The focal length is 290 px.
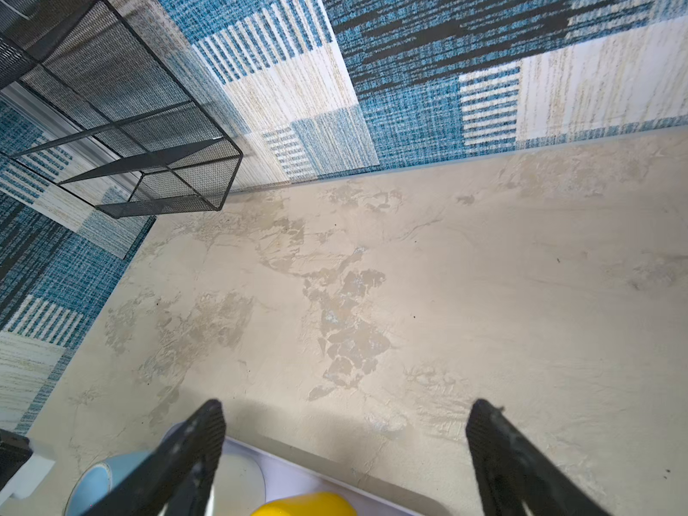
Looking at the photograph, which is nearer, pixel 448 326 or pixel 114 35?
pixel 448 326

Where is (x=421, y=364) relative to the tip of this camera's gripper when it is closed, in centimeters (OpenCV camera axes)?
(8.5, 6.0, 22.4)

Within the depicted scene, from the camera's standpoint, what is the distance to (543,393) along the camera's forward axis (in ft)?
0.869

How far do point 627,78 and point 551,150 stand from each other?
95mm

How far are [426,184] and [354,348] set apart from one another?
0.819 ft

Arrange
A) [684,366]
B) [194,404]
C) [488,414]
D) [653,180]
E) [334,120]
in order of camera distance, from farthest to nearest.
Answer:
[334,120] → [194,404] → [653,180] → [684,366] → [488,414]

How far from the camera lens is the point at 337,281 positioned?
418mm

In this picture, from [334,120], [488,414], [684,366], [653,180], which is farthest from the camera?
[334,120]

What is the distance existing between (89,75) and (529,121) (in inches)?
28.20

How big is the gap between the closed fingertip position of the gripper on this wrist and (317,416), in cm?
27.3

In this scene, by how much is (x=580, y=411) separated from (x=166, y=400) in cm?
51.2

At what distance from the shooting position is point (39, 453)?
0.795 feet

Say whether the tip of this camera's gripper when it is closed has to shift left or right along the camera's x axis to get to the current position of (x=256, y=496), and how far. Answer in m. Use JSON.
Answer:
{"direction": "left", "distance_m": 0.090}

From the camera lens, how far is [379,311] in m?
0.370

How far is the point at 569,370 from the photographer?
0.869 feet

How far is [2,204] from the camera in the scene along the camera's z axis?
21.93 inches

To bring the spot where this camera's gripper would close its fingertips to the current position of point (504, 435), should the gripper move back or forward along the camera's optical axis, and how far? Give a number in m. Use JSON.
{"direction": "back", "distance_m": 0.018}

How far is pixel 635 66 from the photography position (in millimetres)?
317

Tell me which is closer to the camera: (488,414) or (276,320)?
(488,414)

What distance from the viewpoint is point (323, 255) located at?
0.453 metres

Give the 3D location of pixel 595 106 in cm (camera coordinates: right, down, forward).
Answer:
(31.7, -17.8, 36.0)

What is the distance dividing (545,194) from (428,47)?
0.726 feet

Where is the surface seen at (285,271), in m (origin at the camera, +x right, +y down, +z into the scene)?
(-0.093, 0.020, 0.468)

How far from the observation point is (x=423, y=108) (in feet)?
1.366

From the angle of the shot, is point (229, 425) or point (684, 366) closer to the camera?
point (684, 366)

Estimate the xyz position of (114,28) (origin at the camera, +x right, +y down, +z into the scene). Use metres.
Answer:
(-0.337, -0.316, 0.425)

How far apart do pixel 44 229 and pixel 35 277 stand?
9.2 centimetres
